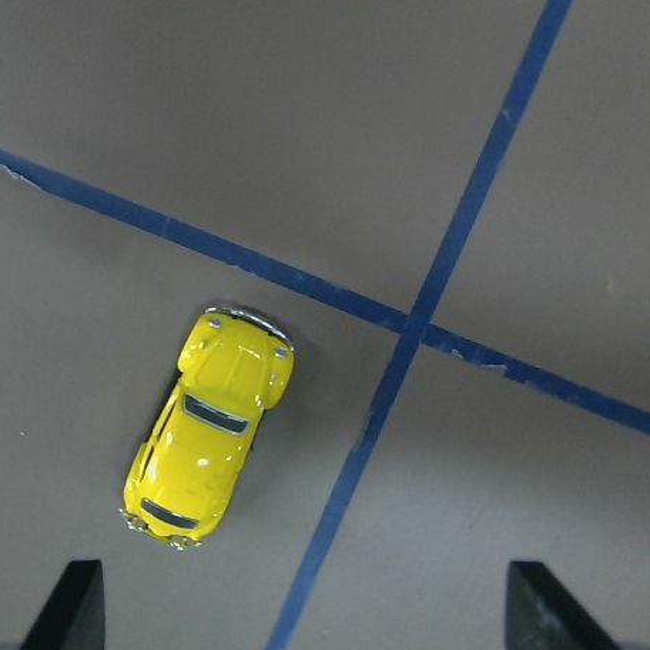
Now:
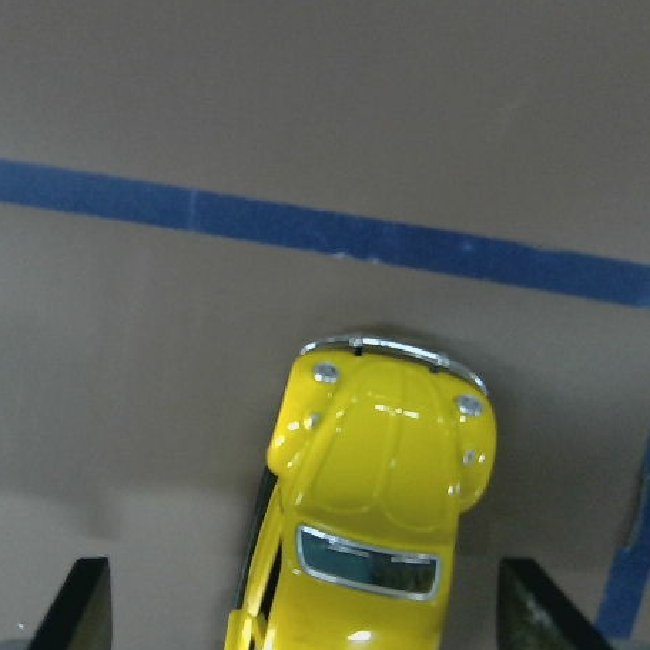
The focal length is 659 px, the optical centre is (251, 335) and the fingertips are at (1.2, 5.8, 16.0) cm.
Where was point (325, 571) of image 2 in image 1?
[195, 414]
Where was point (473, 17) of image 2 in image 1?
[323, 161]
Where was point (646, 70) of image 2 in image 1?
[403, 208]
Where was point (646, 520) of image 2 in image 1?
[366, 437]
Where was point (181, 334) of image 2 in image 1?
[146, 289]
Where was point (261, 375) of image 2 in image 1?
[183, 318]
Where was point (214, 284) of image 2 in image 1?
[169, 267]
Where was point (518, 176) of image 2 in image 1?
[331, 246]
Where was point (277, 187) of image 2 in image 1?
[211, 225]
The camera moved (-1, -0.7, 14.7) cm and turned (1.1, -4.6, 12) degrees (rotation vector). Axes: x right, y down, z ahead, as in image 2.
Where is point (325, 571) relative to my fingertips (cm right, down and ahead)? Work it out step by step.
Same point in image 1: (195, 414)
Lens distortion: small
With the camera's turn undone = (195, 414) rotated by (-1.1, 4.6, -12) degrees = (267, 431)
Disparity in y = 431 − 571 = -140 px
Pixels from centre = 431 − 335 = 96 px
Depth = (focal length × move down − pixels from centre × move ahead) ÷ disparity = (659 × (-0.7) − 96 × 14.7) ÷ (-140) = (-461.3 − 1411.2) ÷ (-140) = -1872.5 ÷ (-140) = 13.4 cm
Right of the camera = (x − centre x) × depth ÷ focal length = (325 − 251) × 13.4 ÷ 659 = 1.5 cm
Down from the camera = (y − centre y) × depth ÷ focal length = (571 − 335) × 13.4 ÷ 659 = 4.8 cm
Offset = (right, down, depth) − fingertips = (1.5, 4.8, 13.4) − (1.2, 5.8, 16.0) = (0.3, -1.0, -2.6) cm
Between the fingers? maybe
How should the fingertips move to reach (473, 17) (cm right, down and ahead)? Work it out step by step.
Same point in image 1: (323, 161)
Lens distortion: small
With the camera's turn undone = (323, 161) rotated by (-1.1, 4.6, -12) degrees = (339, 156)
Disparity in y = 156 − 17 = 139 px
Pixels from centre = 156 − 335 = -179 px
Depth = (focal length × move down − pixels from centre × move ahead) ÷ disparity = (659 × (-0.7) − (-179) × 14.7) ÷ 139 = (-461.3 − (-2631.3)) ÷ 139 = 2170 ÷ 139 = 15.6 cm
Right of the camera = (x − centre x) × depth ÷ focal length = (473 − 251) × 15.6 ÷ 659 = 5.3 cm
Down from the camera = (y − centre y) × depth ÷ focal length = (17 − 335) × 15.6 ÷ 659 = -7.5 cm
Offset = (right, down, depth) − fingertips = (5.3, -7.5, 15.6) − (1.2, 5.8, 16.0) = (4.1, -13.3, -0.4) cm
Between the fingers? no
